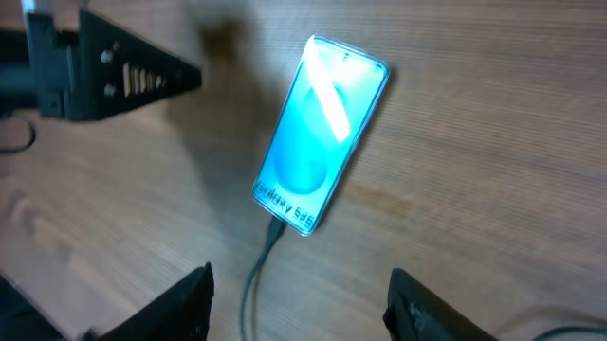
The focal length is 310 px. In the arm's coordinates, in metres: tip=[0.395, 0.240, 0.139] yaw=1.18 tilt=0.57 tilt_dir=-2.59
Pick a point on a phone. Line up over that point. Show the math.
Phone: at (338, 84)
Spot straight below the gripper: (394, 199)
Gap right in the image ≈ -0.043 m
Gap up in the image ≈ 0.084 m
Image right, in the arm's axes = (cos(yaw), sin(yaw)) = (cos(1.18), sin(1.18)) = (0.381, 0.925)
Image up, in the arm's axes = (-sin(yaw), cos(yaw)) = (-0.925, 0.381)
Move = gap right × image right + gap up × image up = -0.043 × (0.381, 0.925) + 0.084 × (-0.925, 0.381) = (-0.094, -0.008) m
Target = tip + move = (0.395, 0.240) + (-0.094, -0.008) = (0.301, 0.232) m
Length of the move = √((-0.094)² + (-0.008)²) = 0.094 m
Lined up before the move (within 0.02 m)? 0.094 ≥ 0.02, so no
